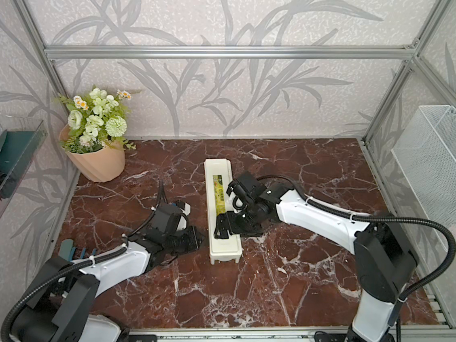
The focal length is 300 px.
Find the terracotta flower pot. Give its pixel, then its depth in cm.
(107, 163), 97.0 cm
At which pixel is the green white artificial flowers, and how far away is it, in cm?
(96, 122), 88.0 cm
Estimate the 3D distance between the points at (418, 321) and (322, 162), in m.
0.580
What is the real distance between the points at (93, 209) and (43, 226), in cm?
16.7
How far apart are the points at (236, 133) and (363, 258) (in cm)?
84.2
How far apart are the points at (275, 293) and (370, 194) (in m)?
0.514
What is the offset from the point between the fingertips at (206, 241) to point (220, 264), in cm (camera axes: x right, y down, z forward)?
4.1, 7.4, 1.6
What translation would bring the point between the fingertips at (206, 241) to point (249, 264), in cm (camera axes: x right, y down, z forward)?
12.7, 7.3, 1.3
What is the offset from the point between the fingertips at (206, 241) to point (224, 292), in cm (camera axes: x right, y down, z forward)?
5.2, 13.6, -4.0
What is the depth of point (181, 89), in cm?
110.0
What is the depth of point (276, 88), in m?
1.102
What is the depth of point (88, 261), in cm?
49.7
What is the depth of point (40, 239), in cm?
97.4
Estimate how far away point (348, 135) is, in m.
1.266
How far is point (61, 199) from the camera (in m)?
1.107
